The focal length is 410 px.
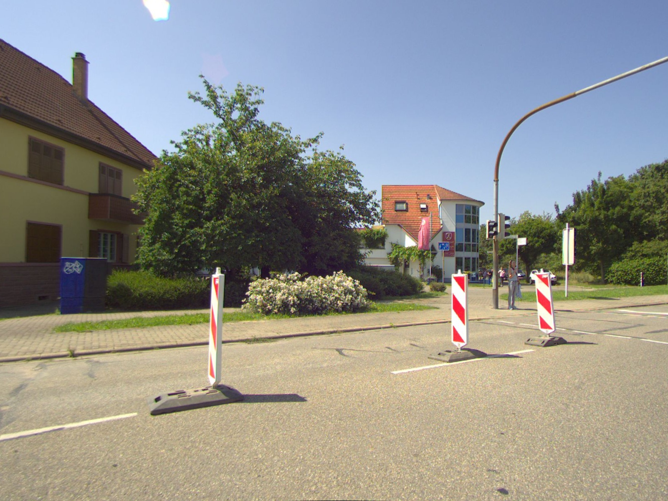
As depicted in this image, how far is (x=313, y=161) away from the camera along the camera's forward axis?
1881 cm

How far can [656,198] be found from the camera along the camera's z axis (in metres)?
36.5

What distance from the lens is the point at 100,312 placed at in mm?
11167

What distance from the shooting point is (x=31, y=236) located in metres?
16.1

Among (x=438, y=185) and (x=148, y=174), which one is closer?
(x=148, y=174)

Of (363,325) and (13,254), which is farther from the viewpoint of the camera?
(13,254)

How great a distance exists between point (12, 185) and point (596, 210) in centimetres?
4227

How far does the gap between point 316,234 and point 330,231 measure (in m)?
0.63

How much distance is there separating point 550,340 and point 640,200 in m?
37.5

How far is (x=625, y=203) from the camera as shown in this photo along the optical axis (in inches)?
1506

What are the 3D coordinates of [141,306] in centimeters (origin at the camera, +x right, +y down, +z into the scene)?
(-599, 166, 1286)

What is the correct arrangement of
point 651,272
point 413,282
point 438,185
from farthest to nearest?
1. point 438,185
2. point 651,272
3. point 413,282

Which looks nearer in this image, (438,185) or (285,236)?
(285,236)

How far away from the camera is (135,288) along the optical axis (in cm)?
1281

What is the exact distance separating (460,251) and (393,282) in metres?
24.0

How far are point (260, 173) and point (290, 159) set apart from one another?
1342 millimetres

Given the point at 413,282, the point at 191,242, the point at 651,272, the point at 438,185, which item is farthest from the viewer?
the point at 438,185

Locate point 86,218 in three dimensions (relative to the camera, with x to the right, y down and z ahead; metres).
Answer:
(-11.34, -1.43, 19.01)

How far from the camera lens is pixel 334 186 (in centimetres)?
1950

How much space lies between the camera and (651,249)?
34.2m

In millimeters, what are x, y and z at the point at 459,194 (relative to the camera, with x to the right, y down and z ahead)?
(12724, -5462, 41645)

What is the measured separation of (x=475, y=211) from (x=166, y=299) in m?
36.5

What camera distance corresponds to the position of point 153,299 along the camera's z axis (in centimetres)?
1303
